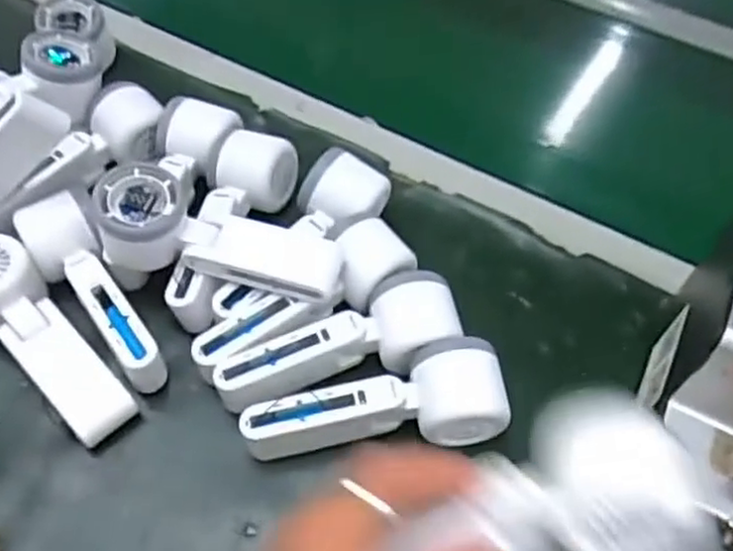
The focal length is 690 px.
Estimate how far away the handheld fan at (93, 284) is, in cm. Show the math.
Edges: (38, 201), (147, 393)
Actual span ≈ 15.3 cm
Span in the image = √((147 - 38)² + (393 - 201)²) = 221 px
Distance from the camera = focal length × actual span / span in the image = 690 × 15.3 / 221 = 47.8 cm
